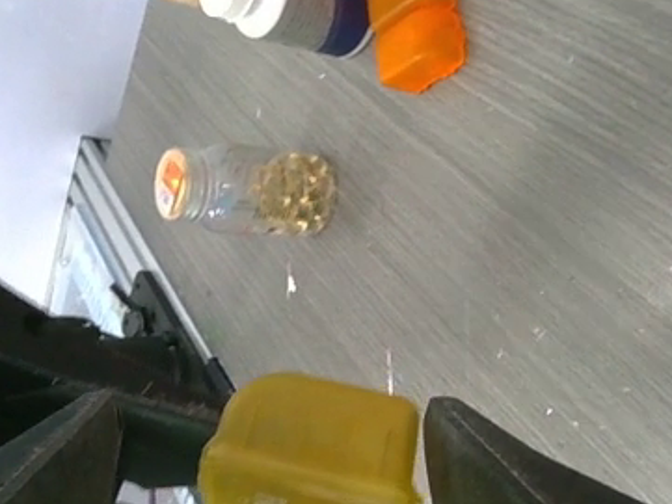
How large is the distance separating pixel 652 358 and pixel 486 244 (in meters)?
0.092

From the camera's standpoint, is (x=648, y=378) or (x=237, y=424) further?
(x=648, y=378)

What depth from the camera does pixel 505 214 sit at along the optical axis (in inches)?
13.25

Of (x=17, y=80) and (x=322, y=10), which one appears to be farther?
(x=17, y=80)

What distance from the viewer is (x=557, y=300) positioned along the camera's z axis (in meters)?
0.313

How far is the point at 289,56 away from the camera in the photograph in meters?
0.472

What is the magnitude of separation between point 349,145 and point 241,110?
0.405 feet

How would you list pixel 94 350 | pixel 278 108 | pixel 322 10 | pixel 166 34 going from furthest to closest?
pixel 166 34 → pixel 278 108 → pixel 322 10 → pixel 94 350

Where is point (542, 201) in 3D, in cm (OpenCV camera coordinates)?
(8.7, -2.1, 32.2)

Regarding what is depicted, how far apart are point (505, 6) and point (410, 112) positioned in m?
0.069

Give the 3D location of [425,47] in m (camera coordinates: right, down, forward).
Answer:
(0.041, -0.094, 0.352)

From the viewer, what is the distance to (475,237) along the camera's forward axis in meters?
0.349

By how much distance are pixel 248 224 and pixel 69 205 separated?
0.449 m

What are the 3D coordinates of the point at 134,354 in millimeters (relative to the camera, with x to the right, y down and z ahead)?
(-156, 79, 552)

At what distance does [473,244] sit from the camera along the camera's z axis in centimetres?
35.0

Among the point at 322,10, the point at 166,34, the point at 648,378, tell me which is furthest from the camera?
the point at 166,34

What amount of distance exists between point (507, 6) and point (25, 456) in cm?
30.2

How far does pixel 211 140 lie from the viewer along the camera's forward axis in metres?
0.548

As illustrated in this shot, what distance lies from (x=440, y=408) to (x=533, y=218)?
0.204 meters

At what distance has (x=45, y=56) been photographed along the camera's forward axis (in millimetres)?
695

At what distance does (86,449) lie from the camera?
12.2 cm

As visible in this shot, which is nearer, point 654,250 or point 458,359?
point 654,250

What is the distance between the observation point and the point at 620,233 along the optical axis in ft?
0.963
